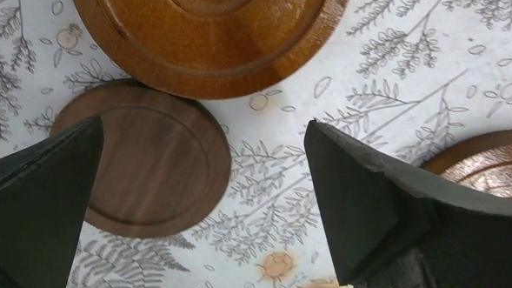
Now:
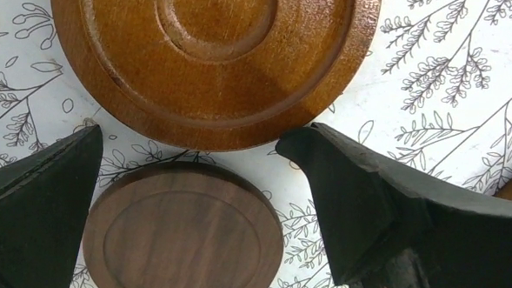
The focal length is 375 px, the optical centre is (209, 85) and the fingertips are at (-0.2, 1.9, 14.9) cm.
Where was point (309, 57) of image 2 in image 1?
[293, 16]
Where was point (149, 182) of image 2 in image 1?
[119, 94]
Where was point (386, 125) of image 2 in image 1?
[341, 84]
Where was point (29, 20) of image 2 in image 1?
out of view
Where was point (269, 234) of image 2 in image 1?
[219, 165]
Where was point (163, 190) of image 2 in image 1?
[131, 104]
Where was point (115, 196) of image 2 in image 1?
[86, 101]
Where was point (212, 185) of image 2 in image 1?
[176, 107]
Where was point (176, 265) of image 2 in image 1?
[130, 179]
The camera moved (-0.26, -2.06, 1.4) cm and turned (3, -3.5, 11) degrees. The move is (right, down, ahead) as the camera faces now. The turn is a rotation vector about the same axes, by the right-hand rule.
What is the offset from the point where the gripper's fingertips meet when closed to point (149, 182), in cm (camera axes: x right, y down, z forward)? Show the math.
Match in image 1: (119, 94)
Lens distortion: small
Corrected for the turn = (119, 94) rotated by (-3, 3.5, -11) degrees = (148, 128)
Parallax in y = 128 - 182 = -54 px
Pixels from centre = 128 - 85 = 43 px
Depth = (focal length · move down - pixels from centre · move ahead) / parallax = (375 · (-2.06) - 43 · 1.4) / (-54) = (-772.5 - 60.2) / (-54) = -832.7 / (-54) = 15.4 cm
Right of the camera = (x - centre x) · depth / focal length = (149 - 209) · 15.4 / 375 = -2.5 cm
Down from the camera = (y - centre y) · depth / focal length = (182 - 85) · 15.4 / 375 = 4.0 cm
From the fingertips = (right, down, depth) - fingertips = (-2.5, 4.0, 15.4) - (-0.2, 1.9, 14.9) = (-2.3, 2.1, 0.5) cm
Would the fingertips close on that exact spot? maybe
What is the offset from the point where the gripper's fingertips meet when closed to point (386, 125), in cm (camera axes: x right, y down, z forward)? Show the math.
Match in image 1: (341, 84)
Lens distortion: small
Corrected for the turn = (341, 84) rotated by (-3, 3.5, -11) degrees = (366, 76)
Parallax in y = 76 - 125 = -49 px
Pixels from centre = 76 - 85 = -9 px
Depth = (focal length · move down - pixels from centre · move ahead) / parallax = (375 · (-2.06) - (-9) · 1.4) / (-49) = (-772.5 - (-12.6)) / (-49) = -759.9 / (-49) = 15.5 cm
Right of the camera = (x - centre x) · depth / focal length = (386 - 209) · 15.5 / 375 = 7.3 cm
Down from the camera = (y - centre y) · depth / focal length = (125 - 85) · 15.5 / 375 = 1.7 cm
From the fingertips = (right, down, depth) - fingertips = (7.3, 1.7, 15.5) - (-0.2, 1.9, 14.9) = (7.5, -0.2, 0.6) cm
Would the fingertips close on that exact spot? no
